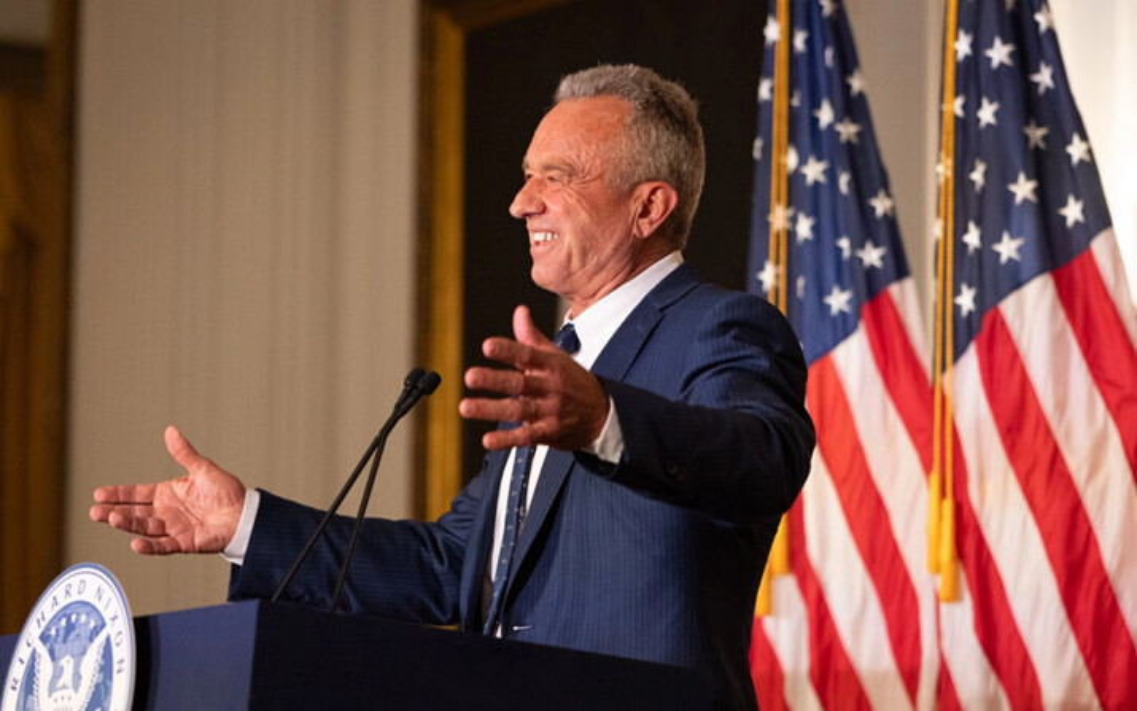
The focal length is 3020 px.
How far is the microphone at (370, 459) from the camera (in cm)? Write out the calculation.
Edges: (421, 368), (278, 601)
True size parallel to the image plane ≈ 38.3 cm
Size in the image = √((421 − 278)² + (601 − 368)²) = 273 px
Distance = focal length × true size ÷ size in the image = 3020 × 38.3 ÷ 273 = 423.7 cm
